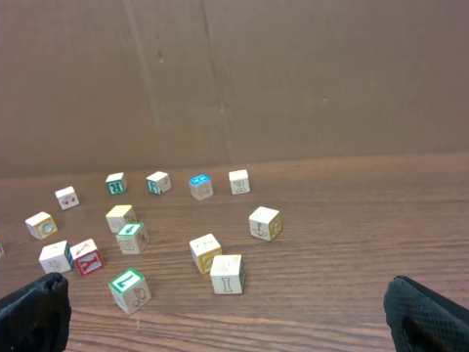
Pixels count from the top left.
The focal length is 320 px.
<question>what's the side-to-side gap from the fingers to the wooden cube near (130, 289)
Roughly is fine.</question>
<answer>4 inches to the left</answer>
<question>what's the side-to-side gap from the fingers to the green-faced cube near (132, 236)
Roughly is fine.</question>
<answer>5 inches to the left</answer>
<question>Is the yellow-sided cube near (205, 247) right of the gripper or left of it?</question>
<answer>left</answer>
<question>How should I move, left or right, to get my gripper in line with the whitish cube near (264, 219)?</question>
<answer>right</answer>
